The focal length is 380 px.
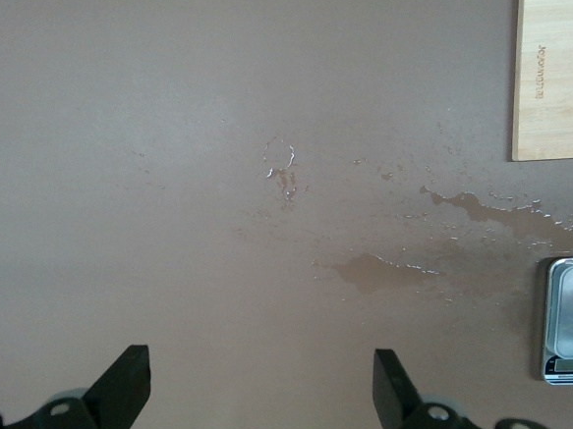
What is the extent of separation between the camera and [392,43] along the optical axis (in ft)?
1.773

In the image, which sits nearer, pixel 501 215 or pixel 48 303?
pixel 501 215

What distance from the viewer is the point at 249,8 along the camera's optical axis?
1.774ft

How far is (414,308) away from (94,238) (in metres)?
0.513

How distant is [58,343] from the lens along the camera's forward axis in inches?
24.44

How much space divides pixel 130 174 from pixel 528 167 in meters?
0.592

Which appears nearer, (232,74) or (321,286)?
(232,74)

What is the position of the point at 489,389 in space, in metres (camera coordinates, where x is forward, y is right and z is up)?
(0.606, 0.331, -0.285)

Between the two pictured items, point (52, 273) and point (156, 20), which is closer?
point (156, 20)

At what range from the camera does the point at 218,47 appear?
1.802 feet

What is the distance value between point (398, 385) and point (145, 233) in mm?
536

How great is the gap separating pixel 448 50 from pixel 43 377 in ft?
2.691

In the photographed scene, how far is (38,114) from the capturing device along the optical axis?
1.872 ft

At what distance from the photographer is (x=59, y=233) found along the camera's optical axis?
0.595 metres

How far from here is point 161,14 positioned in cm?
54.6

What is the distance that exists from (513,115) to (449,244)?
206 millimetres

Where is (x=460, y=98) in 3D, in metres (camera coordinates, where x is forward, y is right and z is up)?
(0.547, 0.249, 0.166)

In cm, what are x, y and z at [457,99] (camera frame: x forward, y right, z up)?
(54.7, 24.4, 16.4)

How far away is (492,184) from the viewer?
0.561m

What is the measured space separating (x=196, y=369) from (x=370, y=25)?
0.591 metres

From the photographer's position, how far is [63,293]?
1.997 ft
